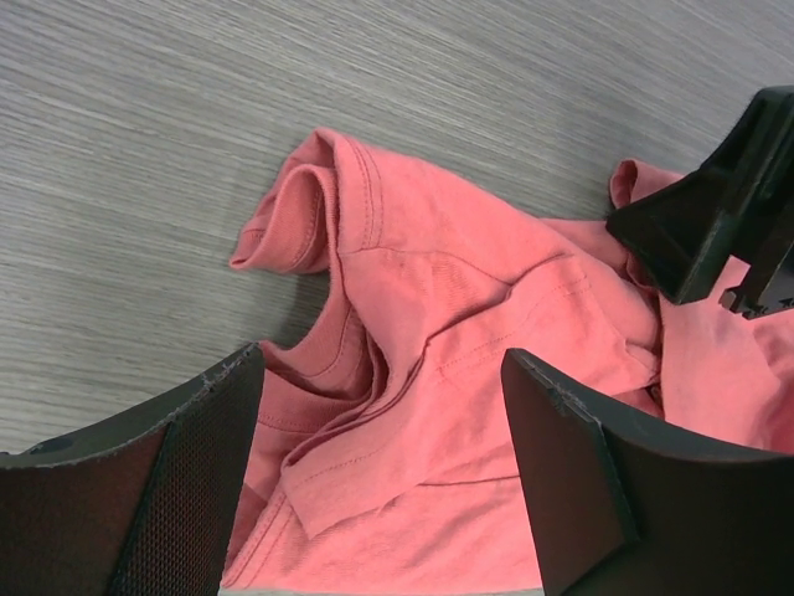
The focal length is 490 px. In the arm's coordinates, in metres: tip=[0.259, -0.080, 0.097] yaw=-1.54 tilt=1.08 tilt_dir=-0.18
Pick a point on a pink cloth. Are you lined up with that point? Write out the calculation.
Pink cloth: at (381, 489)
Where the gripper would land if it went straight down: (332, 366)
Error right in the image: about 0.021 m
Error up in the image: about -0.053 m
Image right, in the arm's axes = (cos(yaw), sin(yaw)) = (cos(-1.54), sin(-1.54)) = (0.031, -1.000)
Image up, in the arm's axes = (-sin(yaw), cos(yaw)) = (1.000, 0.031)
Move = error right * image right + error up * image up = 0.021 * (0.031, -1.000) + (-0.053) * (1.000, 0.031) = (-0.052, -0.023) m
Goal = tip + move = (0.259, -0.080) + (-0.052, -0.023) = (0.207, -0.103) m
Distance to move = sqrt((-0.052)^2 + (-0.023)^2) = 0.057 m
Lined up (within 0.02 m)? 0.057 >= 0.02, so no
